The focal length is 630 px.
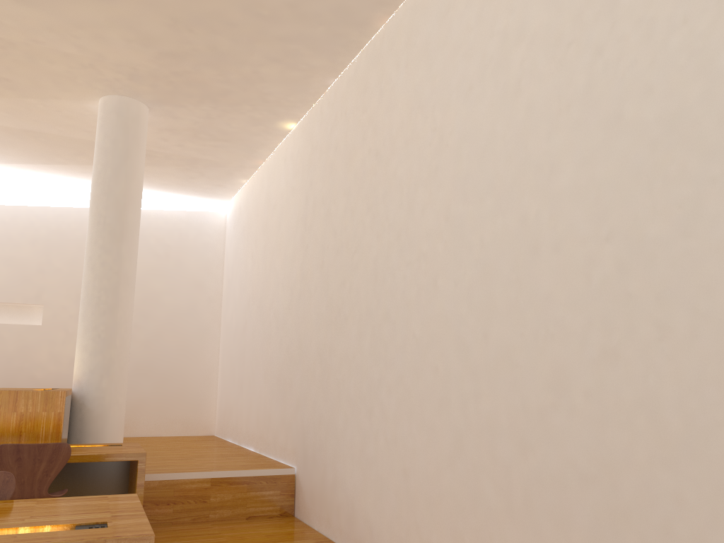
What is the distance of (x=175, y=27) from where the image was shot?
14.5ft

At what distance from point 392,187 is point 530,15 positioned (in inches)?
55.8

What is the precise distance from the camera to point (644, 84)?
209 cm

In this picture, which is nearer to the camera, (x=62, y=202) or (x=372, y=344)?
(x=372, y=344)

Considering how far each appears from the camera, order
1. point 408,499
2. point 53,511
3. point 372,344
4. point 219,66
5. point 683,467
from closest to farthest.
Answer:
point 683,467 < point 53,511 < point 408,499 < point 372,344 < point 219,66

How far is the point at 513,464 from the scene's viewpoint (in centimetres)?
256

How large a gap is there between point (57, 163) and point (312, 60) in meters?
4.15

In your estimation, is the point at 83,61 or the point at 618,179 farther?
the point at 83,61

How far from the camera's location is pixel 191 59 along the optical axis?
4.84 meters

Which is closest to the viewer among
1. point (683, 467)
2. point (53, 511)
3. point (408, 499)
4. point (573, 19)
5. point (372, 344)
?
point (683, 467)

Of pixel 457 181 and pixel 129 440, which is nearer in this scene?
pixel 457 181

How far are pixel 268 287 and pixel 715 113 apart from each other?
5104 millimetres

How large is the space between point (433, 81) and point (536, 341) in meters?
1.68

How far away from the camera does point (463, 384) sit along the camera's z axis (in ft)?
9.68

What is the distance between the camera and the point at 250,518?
4.94 m

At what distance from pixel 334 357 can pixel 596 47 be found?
2.88 m

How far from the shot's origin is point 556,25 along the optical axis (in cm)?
254

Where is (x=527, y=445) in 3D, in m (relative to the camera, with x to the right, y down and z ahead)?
(0.66, 0.69, 2.49)

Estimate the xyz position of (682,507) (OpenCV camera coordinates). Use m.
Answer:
(0.93, 0.69, 1.83)

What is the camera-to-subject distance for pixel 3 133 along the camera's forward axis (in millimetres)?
6543

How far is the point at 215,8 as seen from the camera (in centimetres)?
414

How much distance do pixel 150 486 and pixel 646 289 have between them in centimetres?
398

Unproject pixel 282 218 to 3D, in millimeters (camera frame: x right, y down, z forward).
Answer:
(-786, -520, 6195)
